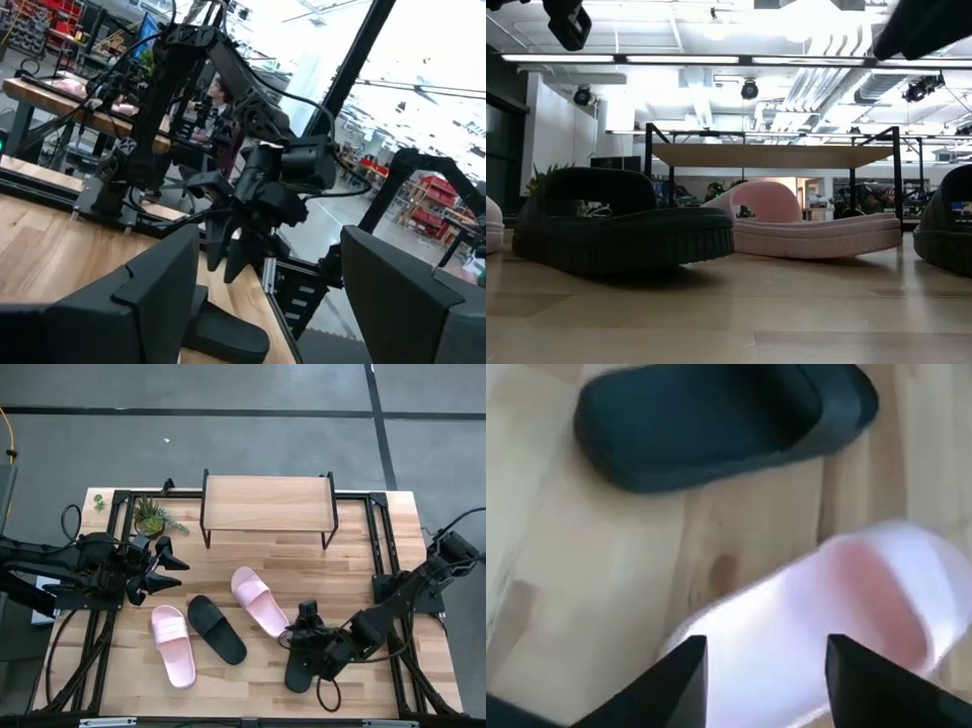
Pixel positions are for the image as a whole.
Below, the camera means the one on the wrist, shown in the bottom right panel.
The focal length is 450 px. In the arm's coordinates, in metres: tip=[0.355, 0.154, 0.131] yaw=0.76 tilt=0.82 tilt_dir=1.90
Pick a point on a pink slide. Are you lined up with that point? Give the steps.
Pink slide: at (789, 634)
Going straight down, the gripper lands at: (643, 701)
Error right in the picture ≈ 0.077 m
Error up in the picture ≈ 0.039 m
Picture right, in the arm's axes = (cos(yaw), sin(yaw)) = (cos(0.76), sin(0.76)) = (0.725, 0.689)
Picture up, in the arm's axes = (-sin(yaw), cos(yaw)) = (-0.689, 0.725)
Move = error right × picture right + error up × picture up = 0.077 × (0.725, 0.689) + 0.039 × (-0.689, 0.725) = (0.029, 0.081) m
Target = tip + move = (0.355, 0.154) + (0.029, 0.081) = (0.384, 0.235) m
Distance to move = √(0.029² + 0.081²) = 0.086 m
Lined up (within 0.02 m)? 0.086 ≥ 0.02, so no
